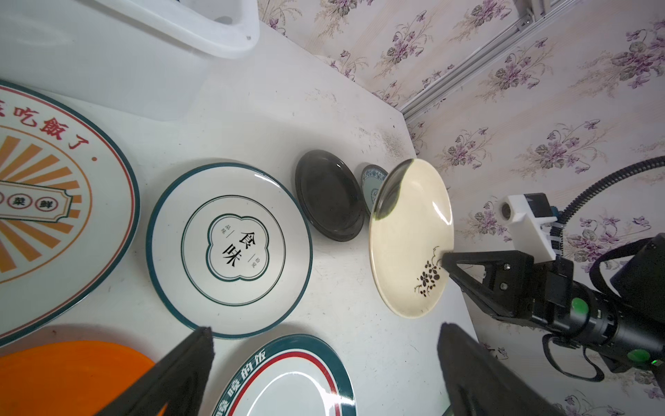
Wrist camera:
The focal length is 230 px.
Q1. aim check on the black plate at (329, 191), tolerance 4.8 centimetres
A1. no

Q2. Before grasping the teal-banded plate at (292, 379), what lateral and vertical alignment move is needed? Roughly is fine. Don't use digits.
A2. left by four centimetres / down by nineteen centimetres

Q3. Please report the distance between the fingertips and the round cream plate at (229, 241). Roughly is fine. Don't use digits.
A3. twenty centimetres

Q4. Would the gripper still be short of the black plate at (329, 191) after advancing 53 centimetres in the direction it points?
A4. no

